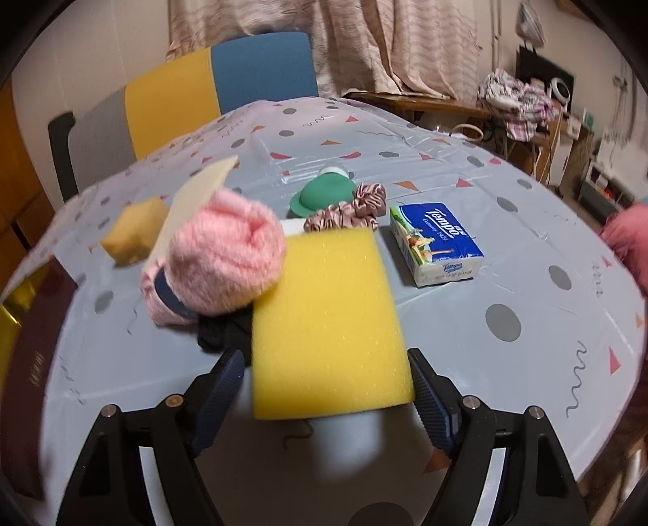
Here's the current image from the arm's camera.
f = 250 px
Query: Using a depth slice that isolates whichever of the yellow sponge and the green cap at (x=321, y=196) is nearer, would the slice exclude the green cap at (x=321, y=196)?
Result: yes
Query: A horizontal scan of the image sees the Tempo tissue pack before the yellow sponge. At which edge, right or left, does the scan finish?
Result: left
Query: In image pixels, stepping by dx = x of the green cap at (x=321, y=196) minus x of the Tempo tissue pack moves you which way, left or right?
Result: left
Query: If this were one lens of a stereo pair, which would show the smaller disparity between left and right images: the yellow sponge or the Tempo tissue pack?
Result: the Tempo tissue pack
